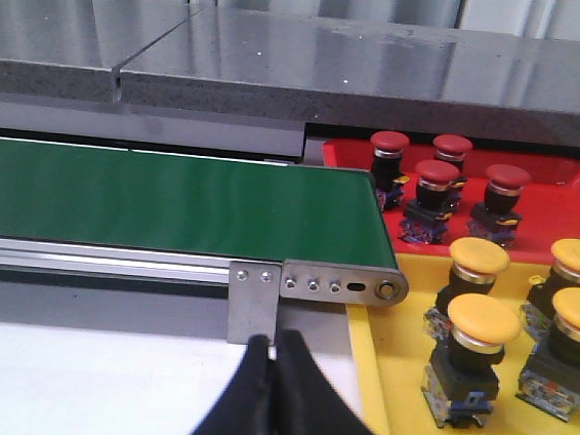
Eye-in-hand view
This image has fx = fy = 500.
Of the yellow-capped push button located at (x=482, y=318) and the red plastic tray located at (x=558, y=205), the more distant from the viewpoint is the red plastic tray.
